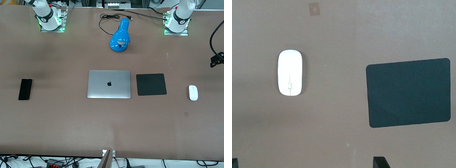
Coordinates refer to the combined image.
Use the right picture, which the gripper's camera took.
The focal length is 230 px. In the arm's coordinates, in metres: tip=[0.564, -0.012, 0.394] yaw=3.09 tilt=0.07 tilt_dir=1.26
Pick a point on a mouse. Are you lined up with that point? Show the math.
Mouse: pixel (290, 73)
Going straight down, the gripper lands at: (320, 75)
Error right in the picture ≈ -0.071 m
Error up in the picture ≈ 0.009 m
Picture right, in the arm's axes = (cos(yaw), sin(yaw)) = (cos(3.09), sin(3.09)) = (-0.999, 0.052)
Picture up, in the arm's axes = (-sin(yaw), cos(yaw)) = (-0.052, -0.999)
Move = error right × picture right + error up × picture up = -0.071 × (-0.999, 0.052) + 0.009 × (-0.052, -0.999) = (0.070, -0.013) m
Target = tip + move = (0.564, -0.012) + (0.070, -0.013) = (0.634, -0.025) m
Length of the move = √(0.070² + (-0.013)²) = 0.071 m
Lined up (within 0.02 m)? 0.071 ≥ 0.02, so no
